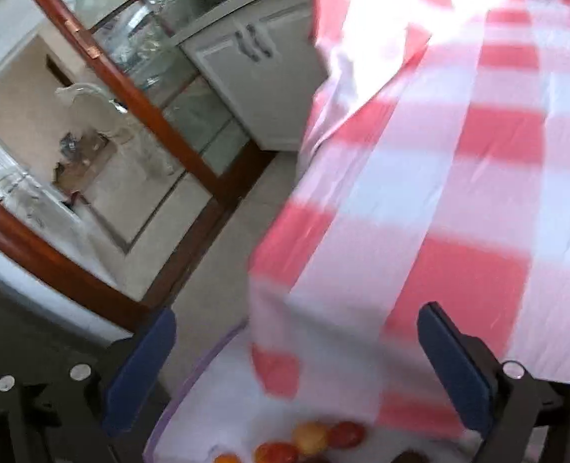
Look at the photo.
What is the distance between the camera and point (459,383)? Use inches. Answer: 3 in
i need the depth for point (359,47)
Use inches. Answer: 8 in
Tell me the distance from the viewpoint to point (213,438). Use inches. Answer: 14 in
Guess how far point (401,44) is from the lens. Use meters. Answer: 0.22 m
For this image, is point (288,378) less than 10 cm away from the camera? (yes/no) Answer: no
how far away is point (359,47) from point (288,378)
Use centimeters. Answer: 25 cm
